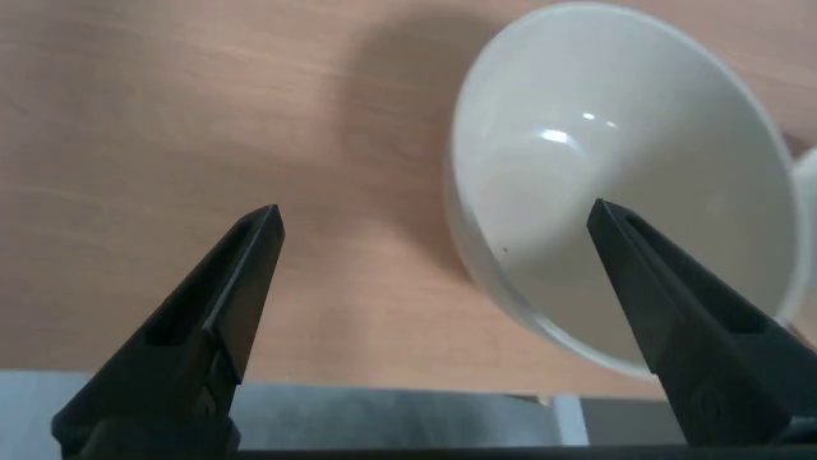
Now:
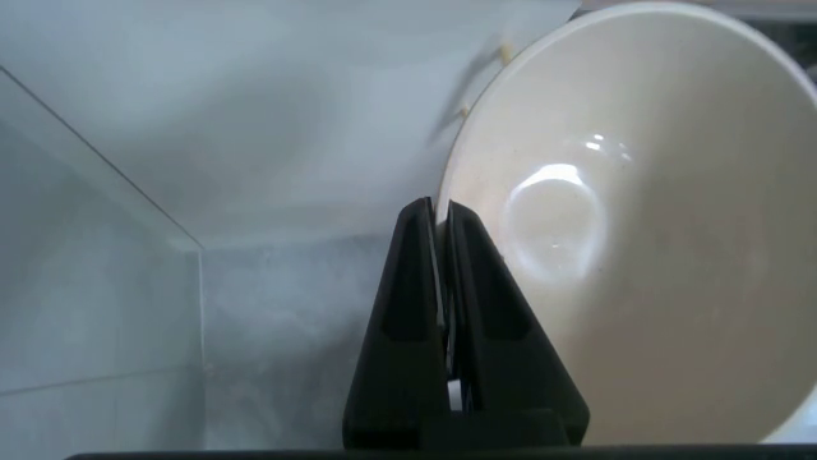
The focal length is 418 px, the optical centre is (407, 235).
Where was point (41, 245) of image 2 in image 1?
out of view
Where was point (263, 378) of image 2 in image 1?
out of view
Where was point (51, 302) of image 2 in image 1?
out of view
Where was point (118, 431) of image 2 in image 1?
out of view
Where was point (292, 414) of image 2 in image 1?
out of view
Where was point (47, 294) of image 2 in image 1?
out of view
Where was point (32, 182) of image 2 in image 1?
out of view
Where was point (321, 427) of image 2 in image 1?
out of view
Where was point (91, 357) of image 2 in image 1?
out of view
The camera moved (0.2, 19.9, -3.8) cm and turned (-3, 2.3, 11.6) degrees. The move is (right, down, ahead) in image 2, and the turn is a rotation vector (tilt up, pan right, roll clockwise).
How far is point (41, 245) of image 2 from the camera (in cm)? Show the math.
In image 1: out of view, so can't triangulate
Depth by eye ~ 36.0 cm
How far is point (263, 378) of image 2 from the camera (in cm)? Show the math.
In image 1: out of view, so can't triangulate
Depth by eye ~ 82.8 cm
